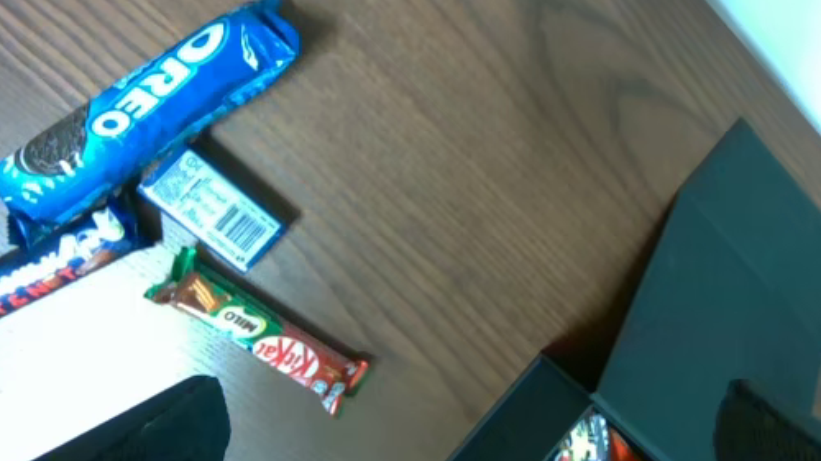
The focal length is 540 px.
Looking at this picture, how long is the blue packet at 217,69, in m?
Around 0.174 m.
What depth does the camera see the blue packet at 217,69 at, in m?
Around 0.292 m.
